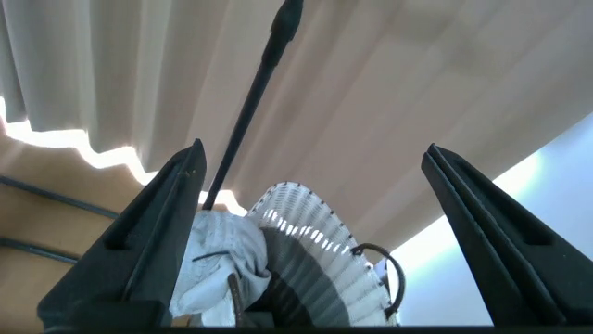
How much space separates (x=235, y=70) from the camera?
2.558 feet

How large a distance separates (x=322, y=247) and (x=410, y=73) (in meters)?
0.479

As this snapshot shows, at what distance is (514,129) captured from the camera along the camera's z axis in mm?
728

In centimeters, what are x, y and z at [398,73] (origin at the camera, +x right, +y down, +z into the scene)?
(26.6, -24.1, 77.0)

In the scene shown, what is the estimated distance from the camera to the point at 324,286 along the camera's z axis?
27.52 inches

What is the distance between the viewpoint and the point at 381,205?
101.3 centimetres

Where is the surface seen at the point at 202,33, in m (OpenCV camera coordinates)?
(-0.219, -0.317, 0.710)

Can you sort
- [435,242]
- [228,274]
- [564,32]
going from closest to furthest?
[228,274], [564,32], [435,242]

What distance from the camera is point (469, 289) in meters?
0.790

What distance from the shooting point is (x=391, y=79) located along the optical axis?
2.572ft

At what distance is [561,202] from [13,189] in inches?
53.03

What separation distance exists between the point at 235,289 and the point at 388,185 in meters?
0.678

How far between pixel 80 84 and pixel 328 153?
28.92 inches

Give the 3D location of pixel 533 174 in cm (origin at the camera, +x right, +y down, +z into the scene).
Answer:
(58.3, 1.7, 73.1)

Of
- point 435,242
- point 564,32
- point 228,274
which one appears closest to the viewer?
point 228,274

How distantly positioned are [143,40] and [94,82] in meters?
0.191

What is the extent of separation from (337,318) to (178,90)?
0.700 meters

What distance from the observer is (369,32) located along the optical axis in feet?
2.335

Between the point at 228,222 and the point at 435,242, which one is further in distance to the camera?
the point at 435,242

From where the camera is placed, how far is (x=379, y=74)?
78.4cm

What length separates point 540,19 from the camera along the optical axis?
61.6 cm

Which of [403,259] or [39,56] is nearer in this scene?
[39,56]
